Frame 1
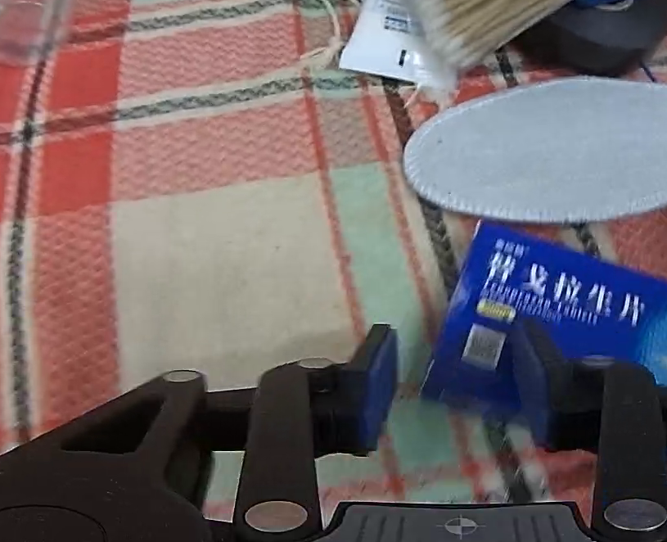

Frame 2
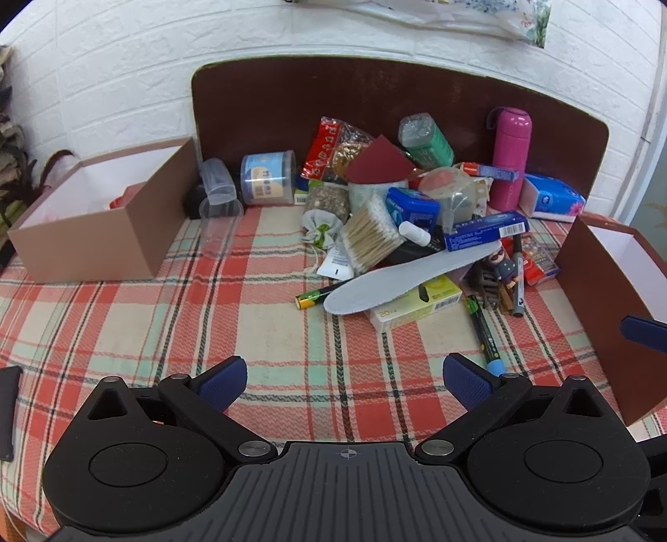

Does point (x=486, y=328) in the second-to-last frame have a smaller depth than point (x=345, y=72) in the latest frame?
Yes
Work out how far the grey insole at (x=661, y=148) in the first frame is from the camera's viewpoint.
0.197 m
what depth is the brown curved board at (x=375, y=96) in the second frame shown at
0.449 m
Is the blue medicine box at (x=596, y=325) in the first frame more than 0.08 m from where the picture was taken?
Yes
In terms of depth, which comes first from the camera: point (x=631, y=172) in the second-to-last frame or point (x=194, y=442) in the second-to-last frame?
Point (x=194, y=442) in the second-to-last frame
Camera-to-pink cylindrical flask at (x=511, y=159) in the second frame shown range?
0.462 m
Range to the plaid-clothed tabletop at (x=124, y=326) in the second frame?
0.321 m
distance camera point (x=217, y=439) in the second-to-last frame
0.098 m
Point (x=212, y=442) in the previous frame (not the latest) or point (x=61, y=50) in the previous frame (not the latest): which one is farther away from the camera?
Point (x=61, y=50) in the previous frame (not the latest)
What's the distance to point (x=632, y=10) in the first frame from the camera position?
0.219 m
